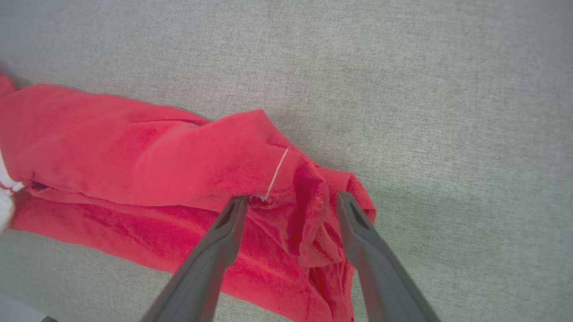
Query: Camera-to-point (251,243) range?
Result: Approximately 14.3 cm.
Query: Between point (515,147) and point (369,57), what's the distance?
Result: Approximately 11.6 cm.
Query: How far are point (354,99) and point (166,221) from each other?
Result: Approximately 16.3 cm.
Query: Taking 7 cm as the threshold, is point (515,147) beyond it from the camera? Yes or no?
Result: Yes.
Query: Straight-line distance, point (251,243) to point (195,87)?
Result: Approximately 13.0 cm.
